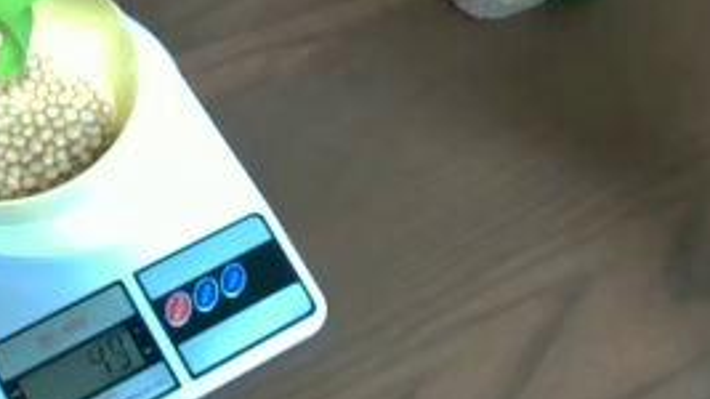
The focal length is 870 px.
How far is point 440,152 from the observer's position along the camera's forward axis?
0.468m

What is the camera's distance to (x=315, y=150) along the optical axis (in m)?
0.452

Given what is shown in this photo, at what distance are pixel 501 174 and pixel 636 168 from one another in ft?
0.252

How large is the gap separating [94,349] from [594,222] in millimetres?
264

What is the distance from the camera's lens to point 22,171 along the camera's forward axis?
35.3cm

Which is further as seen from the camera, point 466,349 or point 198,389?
point 466,349

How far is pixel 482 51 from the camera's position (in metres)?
0.507

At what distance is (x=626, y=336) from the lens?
0.441 metres

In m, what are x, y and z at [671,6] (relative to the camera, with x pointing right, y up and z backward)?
(0.183, 0.111, -0.555)

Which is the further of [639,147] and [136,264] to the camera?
[639,147]

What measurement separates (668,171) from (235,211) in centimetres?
24.2

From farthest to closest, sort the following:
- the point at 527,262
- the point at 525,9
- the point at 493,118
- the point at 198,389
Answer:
the point at 525,9, the point at 493,118, the point at 527,262, the point at 198,389

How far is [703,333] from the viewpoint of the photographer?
451mm

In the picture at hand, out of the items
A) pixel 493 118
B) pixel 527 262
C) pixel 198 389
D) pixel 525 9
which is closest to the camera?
pixel 198 389

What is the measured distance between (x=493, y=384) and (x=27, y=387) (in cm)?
21.3

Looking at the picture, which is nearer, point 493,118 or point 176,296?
point 176,296

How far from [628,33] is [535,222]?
0.145 metres

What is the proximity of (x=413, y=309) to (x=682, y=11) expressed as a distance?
265 millimetres

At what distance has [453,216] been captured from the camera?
451mm

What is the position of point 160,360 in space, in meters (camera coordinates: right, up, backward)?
(-0.084, -0.070, -0.363)

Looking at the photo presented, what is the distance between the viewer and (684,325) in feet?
1.480

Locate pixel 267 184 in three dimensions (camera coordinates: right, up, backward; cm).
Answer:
(-4.5, 0.7, -43.6)

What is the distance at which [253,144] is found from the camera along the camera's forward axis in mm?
446
